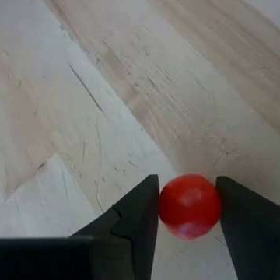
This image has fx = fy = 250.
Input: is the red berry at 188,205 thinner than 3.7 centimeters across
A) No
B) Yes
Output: B
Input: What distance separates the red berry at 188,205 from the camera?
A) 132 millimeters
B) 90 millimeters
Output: B
